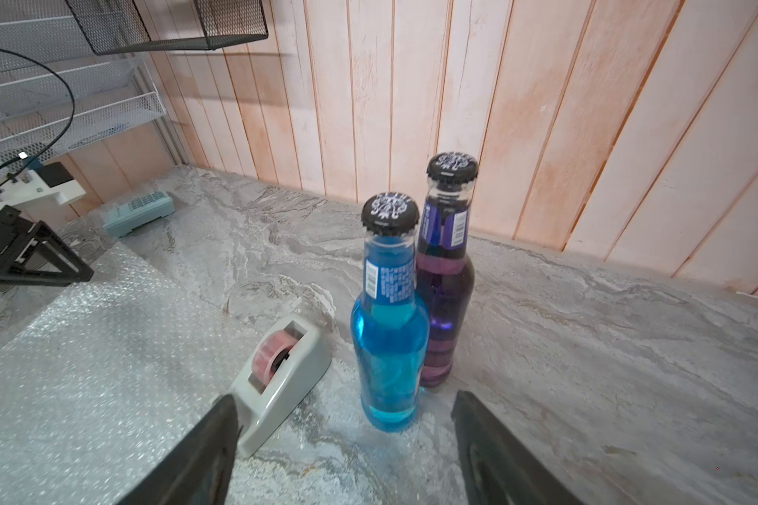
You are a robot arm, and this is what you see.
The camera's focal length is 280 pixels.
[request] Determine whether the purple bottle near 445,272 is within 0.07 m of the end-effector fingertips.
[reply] No
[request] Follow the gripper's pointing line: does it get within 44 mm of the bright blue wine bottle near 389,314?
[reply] Yes
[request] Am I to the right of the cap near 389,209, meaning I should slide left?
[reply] No
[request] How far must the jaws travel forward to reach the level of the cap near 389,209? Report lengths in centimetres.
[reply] Ignoring sideways offset, the cap near 389,209 is ahead of the fingertips along the tool axis by 6.6 cm.
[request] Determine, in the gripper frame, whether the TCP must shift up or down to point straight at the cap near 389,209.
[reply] For pointing at the cap near 389,209, the required vertical shift in the gripper's frame is up.
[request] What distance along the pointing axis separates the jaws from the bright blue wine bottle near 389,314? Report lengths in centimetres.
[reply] The remaining forward travel before the fingers are even with the bright blue wine bottle near 389,314 is 6.6 cm.
